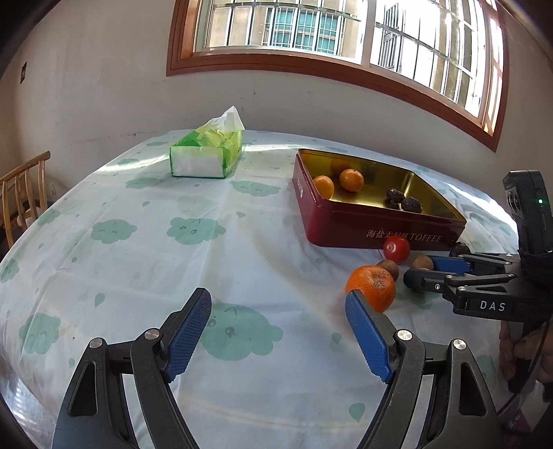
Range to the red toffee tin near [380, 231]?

Roughly 0.207 m

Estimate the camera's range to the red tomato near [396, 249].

Roughly 0.192 m

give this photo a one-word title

tabletop

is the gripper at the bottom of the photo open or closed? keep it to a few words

it's wide open

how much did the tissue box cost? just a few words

can't tell from the photo

